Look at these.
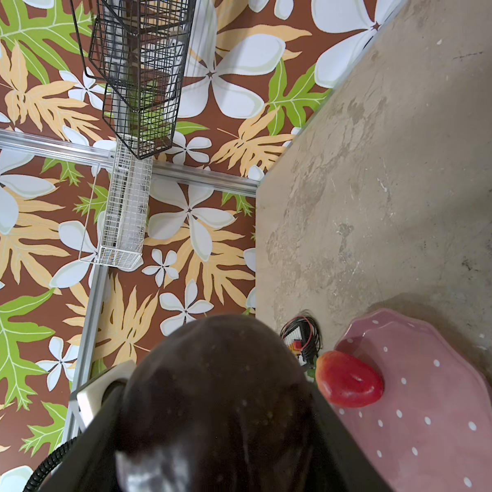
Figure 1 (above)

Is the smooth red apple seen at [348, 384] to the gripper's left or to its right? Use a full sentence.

For alignment with the smooth red apple seen at [348, 384], the direction of travel is right.

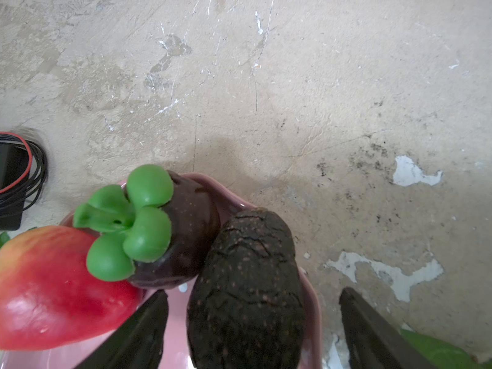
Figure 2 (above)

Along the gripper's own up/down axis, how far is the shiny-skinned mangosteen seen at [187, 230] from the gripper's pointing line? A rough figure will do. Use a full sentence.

The gripper-frame vertical offset from the gripper line to the shiny-skinned mangosteen seen at [187, 230] comes out to 3 centimeters up.

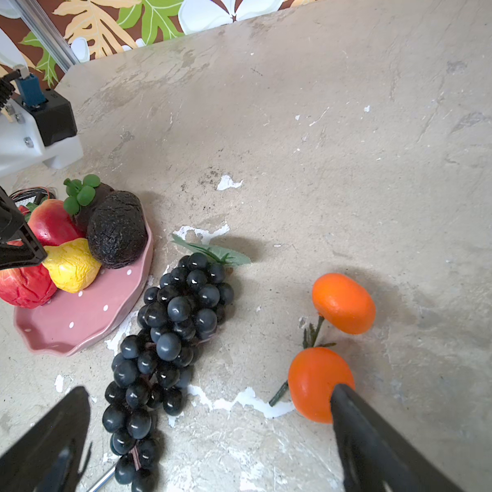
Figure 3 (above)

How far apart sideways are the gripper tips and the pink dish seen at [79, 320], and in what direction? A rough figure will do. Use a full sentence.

With respect to the gripper tips, the lateral displacement of the pink dish seen at [79, 320] is 14 centimeters to the left.

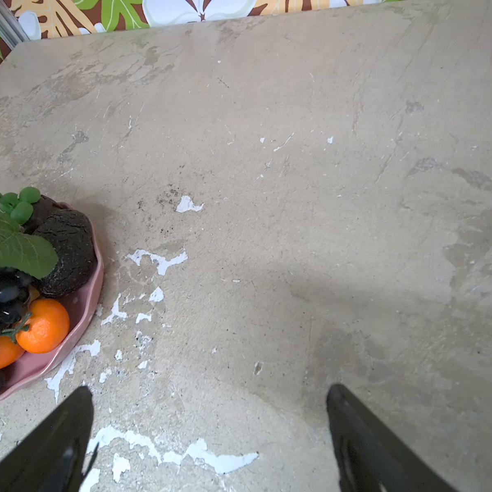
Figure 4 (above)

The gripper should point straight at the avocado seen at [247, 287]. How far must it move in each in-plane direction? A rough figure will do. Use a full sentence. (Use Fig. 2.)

To aim the arm at the avocado seen at [247, 287], jog it 0 centimeters to the left and 2 centimeters up.

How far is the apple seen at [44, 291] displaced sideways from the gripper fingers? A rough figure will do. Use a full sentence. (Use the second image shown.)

The left/right displacement of the apple seen at [44, 291] relative to the tool tip is 10 centimeters to the left.

